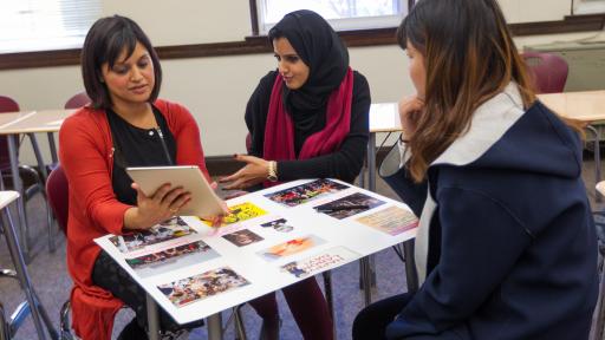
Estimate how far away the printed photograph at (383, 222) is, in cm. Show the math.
Edges: (356, 219), (417, 223)
Real size ≈ 15.2 cm
Apparent size = √((417 − 356)² + (223 − 219)²) = 61 px
Focal length ≈ 590 px
Distance from the camera = focal length × real size ÷ apparent size = 590 × 15.2 ÷ 61 = 147.0 cm
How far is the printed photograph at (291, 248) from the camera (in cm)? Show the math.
Edges: (261, 257), (320, 237)
Real size ≈ 14.1 cm
Apparent size = √((320 − 261)² + (257 − 237)²) = 62 px
Distance from the camera = focal length × real size ÷ apparent size = 590 × 14.1 ÷ 62 = 134.2 cm
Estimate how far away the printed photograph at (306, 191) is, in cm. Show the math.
Edges: (264, 195), (349, 186)
Real size ≈ 24.9 cm
Apparent size = √((349 − 264)² + (195 − 186)²) = 85 px
Distance from the camera = focal length × real size ÷ apparent size = 590 × 24.9 ÷ 85 = 172.8 cm
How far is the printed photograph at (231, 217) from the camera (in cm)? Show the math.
Edges: (204, 223), (259, 207)
Real size ≈ 15.4 cm
Apparent size = √((259 − 204)² + (223 − 207)²) = 57 px
Distance from the camera = focal length × real size ÷ apparent size = 590 × 15.4 ÷ 57 = 159.4 cm
